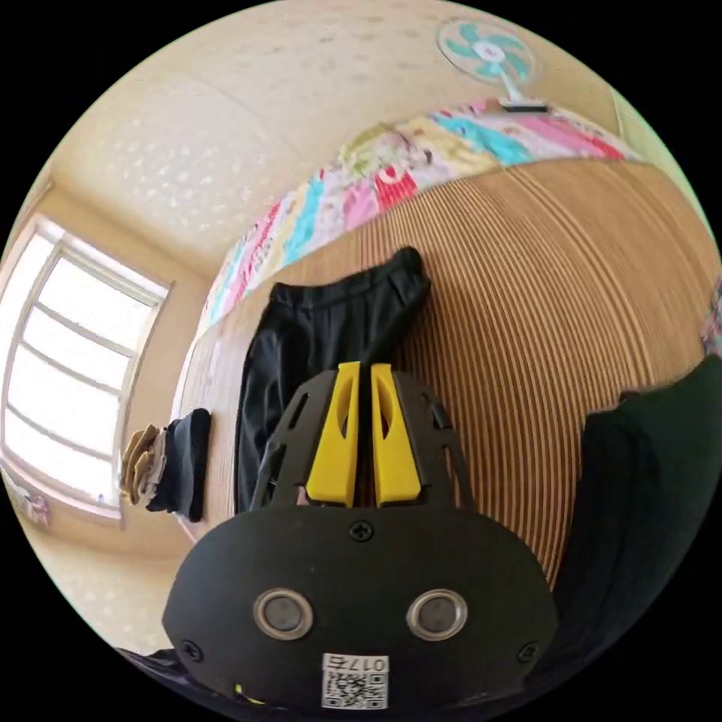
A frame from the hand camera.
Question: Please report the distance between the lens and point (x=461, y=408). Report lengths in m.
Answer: About 0.21 m.

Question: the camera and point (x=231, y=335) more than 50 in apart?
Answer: No.

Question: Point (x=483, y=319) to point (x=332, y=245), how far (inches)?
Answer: About 16 in.

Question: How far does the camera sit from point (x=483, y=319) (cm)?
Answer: About 22 cm.

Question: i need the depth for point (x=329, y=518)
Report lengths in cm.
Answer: About 5 cm.

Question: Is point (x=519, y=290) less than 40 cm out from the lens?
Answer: Yes.

